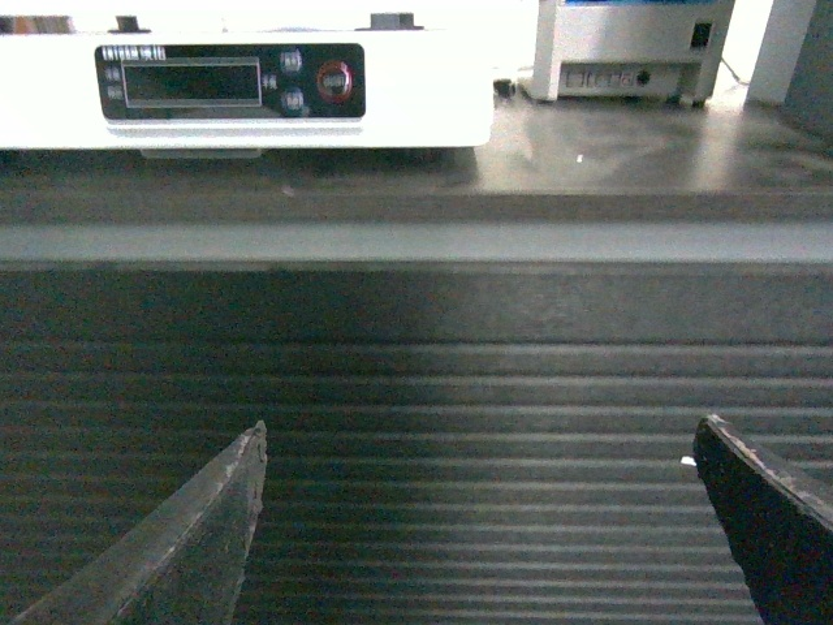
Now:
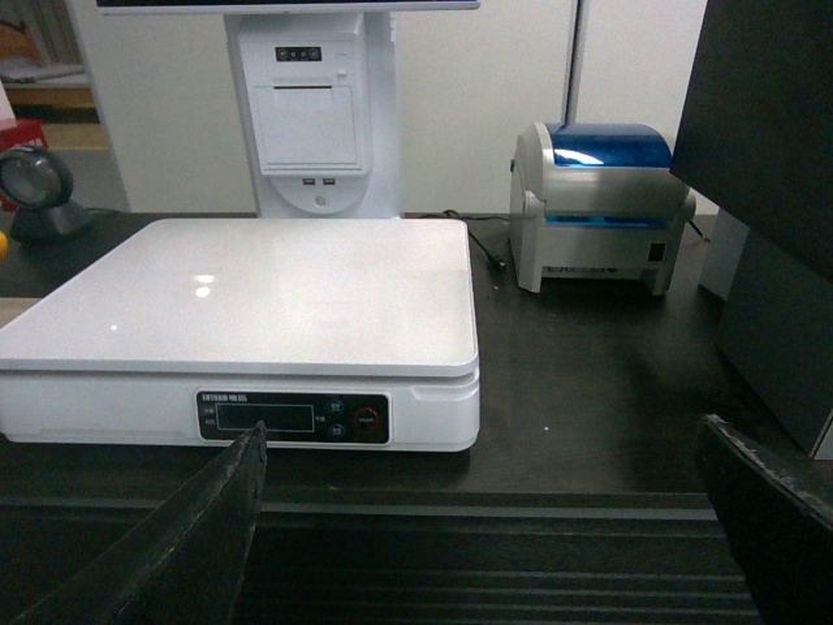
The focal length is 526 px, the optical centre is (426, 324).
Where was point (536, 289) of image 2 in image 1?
[554, 96]
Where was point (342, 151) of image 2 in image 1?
out of view
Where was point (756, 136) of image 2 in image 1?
out of view
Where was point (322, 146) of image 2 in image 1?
out of view
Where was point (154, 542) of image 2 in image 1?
on the gripper
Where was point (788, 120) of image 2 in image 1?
out of view
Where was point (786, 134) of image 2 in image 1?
out of view
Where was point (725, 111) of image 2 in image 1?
out of view
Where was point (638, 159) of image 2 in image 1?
out of view
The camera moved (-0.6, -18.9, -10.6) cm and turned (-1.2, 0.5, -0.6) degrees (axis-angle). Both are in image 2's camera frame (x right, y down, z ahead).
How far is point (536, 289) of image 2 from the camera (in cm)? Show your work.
Match in image 1: (554, 96)
Lens distortion: small
Corrected for the turn = (554, 96) rotated by (1.2, -0.5, 0.6) degrees = (553, 85)
Parallax in y = 85 - 289 = -204 px
Pixels from centre = 85 - 324 = -239 px
Depth = (focal length × move down - pixels from centre × move ahead) / parallax = (526 × (-18.9) - (-239) × (-10.6)) / (-204) = (-9941.4 - 2533.4) / (-204) = -12474.8 / (-204) = 61.2 cm
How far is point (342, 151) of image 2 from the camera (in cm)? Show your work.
Match in image 1: out of view, so can't triangulate
Estimated depth ≈ 58.9 cm
